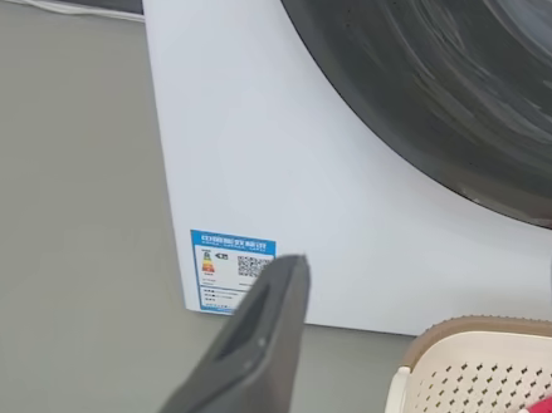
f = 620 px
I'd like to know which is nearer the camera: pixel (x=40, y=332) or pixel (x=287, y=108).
pixel (x=287, y=108)
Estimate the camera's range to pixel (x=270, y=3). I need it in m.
0.390
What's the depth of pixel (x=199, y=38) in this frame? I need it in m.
0.423
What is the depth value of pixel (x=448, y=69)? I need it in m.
0.372
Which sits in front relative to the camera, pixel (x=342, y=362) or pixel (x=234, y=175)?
pixel (x=234, y=175)
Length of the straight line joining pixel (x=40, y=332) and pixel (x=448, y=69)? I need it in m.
0.462
